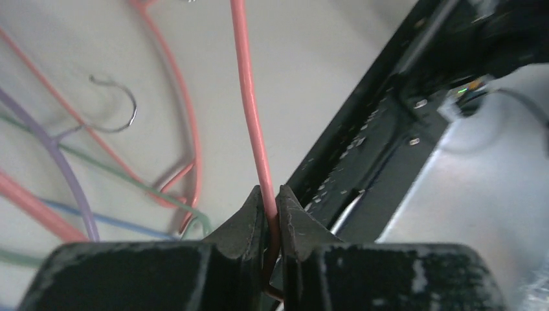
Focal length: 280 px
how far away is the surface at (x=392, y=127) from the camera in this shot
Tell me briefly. Estimated at 389 millimetres.
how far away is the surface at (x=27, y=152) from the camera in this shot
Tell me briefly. Estimated at 263 millimetres.
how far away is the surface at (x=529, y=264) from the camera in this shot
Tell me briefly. Estimated at 501 millimetres.
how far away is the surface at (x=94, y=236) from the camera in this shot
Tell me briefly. Estimated at 282 millimetres.
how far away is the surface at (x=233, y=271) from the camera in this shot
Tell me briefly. Estimated at 42 millimetres.
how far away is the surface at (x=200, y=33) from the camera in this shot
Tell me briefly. Estimated at 305 millimetres.
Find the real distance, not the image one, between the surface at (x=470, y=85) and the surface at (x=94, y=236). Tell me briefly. 537 millimetres
